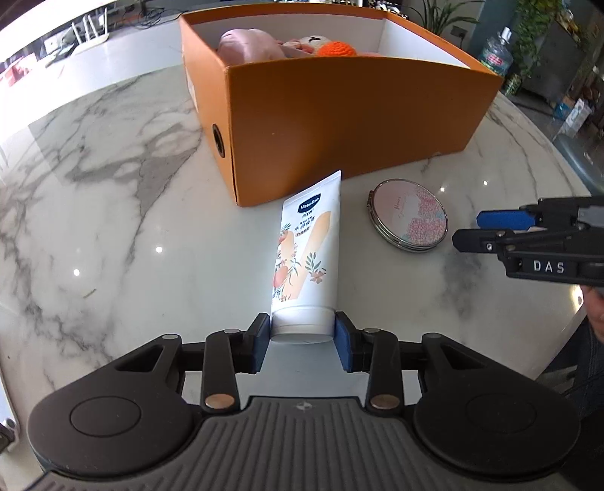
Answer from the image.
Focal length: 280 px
Prompt: Check which of the orange crocheted toy at x=334, y=48 and the orange cardboard box at x=351, y=124 is farther from the camera.
Response: the orange crocheted toy

Prompt: Checking: how far is the marble table at x=113, y=211 from my camera right now?
Response: 20.6cm

Prompt: The pink cloth at x=245, y=47 and the orange cardboard box at x=351, y=124: distance?
Response: 9.5cm

Prompt: Can you tell me which is farther away, the pink cloth at x=245, y=47 or point x=102, y=94?
Response: point x=102, y=94

Prompt: Estimate how far from the lens point x=326, y=50 is.
Response: 22.5cm

Prompt: Which is at a greater distance from the camera, point x=124, y=434 or point x=424, y=109?
Response: point x=424, y=109

